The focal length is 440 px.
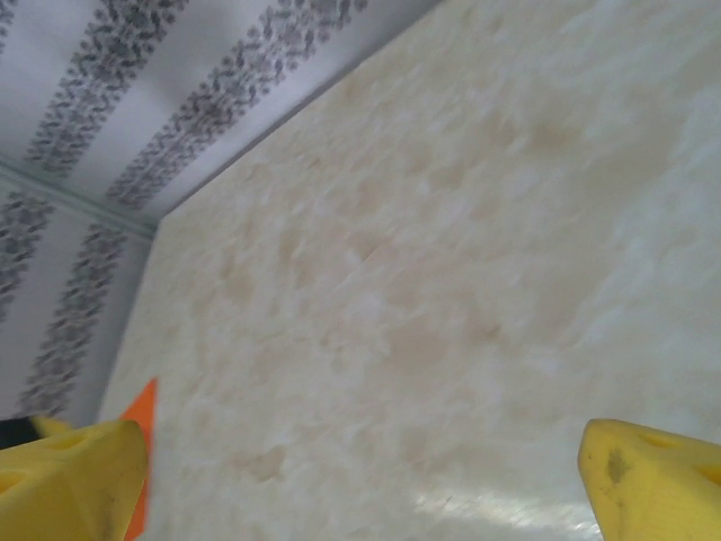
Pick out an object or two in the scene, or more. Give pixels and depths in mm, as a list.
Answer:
- orange sheet [144, 404]: 602 mm

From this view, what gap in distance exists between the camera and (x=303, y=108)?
1.872 feet

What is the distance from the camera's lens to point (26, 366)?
28.61 inches

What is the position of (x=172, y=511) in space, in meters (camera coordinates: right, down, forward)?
(-0.191, 0.239, 0.446)

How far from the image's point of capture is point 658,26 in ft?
0.837

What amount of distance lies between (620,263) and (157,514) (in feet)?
1.641

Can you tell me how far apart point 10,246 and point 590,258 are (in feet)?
2.929

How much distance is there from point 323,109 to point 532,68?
0.278 m

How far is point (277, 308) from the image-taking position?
442 millimetres

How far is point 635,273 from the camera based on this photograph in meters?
0.216

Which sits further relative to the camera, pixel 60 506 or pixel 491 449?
pixel 491 449

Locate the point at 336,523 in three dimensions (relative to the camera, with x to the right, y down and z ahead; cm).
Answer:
(-1.6, 16.4, 29.2)

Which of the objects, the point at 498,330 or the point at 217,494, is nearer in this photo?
the point at 498,330

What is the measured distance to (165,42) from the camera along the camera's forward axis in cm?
52.4

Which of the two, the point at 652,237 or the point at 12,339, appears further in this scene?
the point at 12,339

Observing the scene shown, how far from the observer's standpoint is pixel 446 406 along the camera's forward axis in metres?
0.265

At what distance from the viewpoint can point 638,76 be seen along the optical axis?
0.830 feet

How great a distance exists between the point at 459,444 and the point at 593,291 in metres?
0.111
